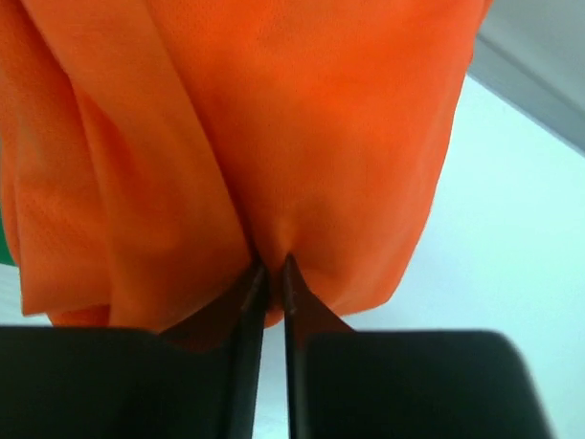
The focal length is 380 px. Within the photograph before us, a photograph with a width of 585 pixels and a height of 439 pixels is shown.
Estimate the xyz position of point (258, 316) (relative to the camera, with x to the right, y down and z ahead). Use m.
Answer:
(-0.009, 0.025, 0.099)

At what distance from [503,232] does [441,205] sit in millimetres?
60

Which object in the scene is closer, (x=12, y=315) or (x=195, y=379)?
(x=195, y=379)

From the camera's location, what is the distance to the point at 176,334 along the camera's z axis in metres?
0.075

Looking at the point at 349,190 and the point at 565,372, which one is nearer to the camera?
the point at 349,190

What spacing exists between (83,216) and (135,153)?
29 millimetres

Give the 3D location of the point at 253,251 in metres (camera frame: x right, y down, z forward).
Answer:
(-0.014, 0.011, 0.133)

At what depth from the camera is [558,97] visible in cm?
28.8

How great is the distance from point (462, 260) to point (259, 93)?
0.712 feet

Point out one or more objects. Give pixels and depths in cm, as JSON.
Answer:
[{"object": "orange t-shirt", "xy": [299, 103], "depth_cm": 12.3}]

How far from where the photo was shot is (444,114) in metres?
0.161

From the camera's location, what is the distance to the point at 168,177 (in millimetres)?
110

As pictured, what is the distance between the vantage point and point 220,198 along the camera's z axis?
0.389 feet

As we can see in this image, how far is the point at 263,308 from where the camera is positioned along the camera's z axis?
124 mm

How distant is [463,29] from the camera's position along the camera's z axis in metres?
0.149

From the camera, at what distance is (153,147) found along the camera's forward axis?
0.106 m

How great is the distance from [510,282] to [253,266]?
242mm

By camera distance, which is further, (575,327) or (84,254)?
(575,327)
